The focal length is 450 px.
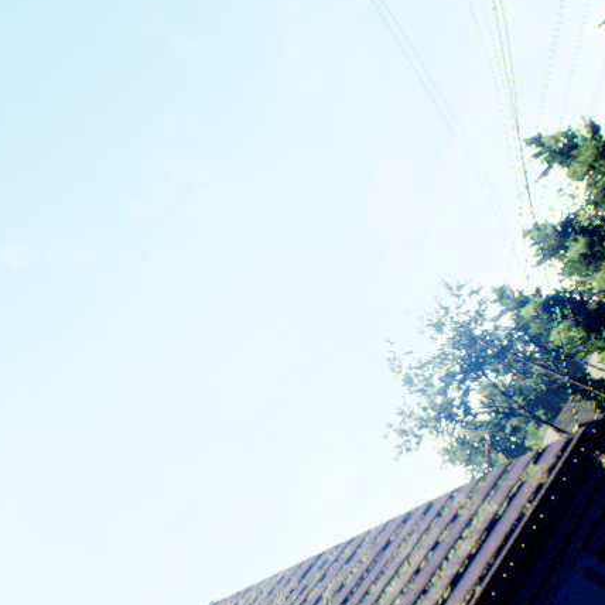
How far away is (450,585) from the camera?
17.8ft

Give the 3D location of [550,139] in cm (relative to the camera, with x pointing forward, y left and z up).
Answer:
(2454, -1192, 782)

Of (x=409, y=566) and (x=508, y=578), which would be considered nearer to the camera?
(x=508, y=578)

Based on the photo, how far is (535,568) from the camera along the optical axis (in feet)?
17.6

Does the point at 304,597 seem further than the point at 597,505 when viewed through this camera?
Yes

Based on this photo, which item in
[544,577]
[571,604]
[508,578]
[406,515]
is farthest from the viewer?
[571,604]

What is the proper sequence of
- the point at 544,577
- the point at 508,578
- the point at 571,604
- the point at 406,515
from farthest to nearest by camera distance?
the point at 571,604 → the point at 406,515 → the point at 544,577 → the point at 508,578

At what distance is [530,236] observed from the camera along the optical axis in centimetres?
2866

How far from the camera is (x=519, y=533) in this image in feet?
17.8

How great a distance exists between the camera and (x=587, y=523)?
18.5ft

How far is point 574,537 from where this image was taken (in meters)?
5.54

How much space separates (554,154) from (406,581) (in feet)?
78.3

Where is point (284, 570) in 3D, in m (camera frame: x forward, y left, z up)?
(8.73, 0.40, -5.46)

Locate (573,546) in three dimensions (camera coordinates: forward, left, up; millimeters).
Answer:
(5481, -3143, -2905)

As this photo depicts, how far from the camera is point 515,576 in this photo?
16.4ft

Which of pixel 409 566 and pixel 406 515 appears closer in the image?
pixel 409 566

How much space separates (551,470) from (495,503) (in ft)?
2.71

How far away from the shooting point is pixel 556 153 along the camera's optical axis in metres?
24.3

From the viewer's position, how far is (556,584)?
206 inches

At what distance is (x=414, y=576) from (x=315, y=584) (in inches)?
91.1

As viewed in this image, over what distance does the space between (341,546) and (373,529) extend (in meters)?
0.78

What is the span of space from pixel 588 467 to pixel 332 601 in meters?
4.12

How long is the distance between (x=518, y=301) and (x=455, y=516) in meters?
28.1
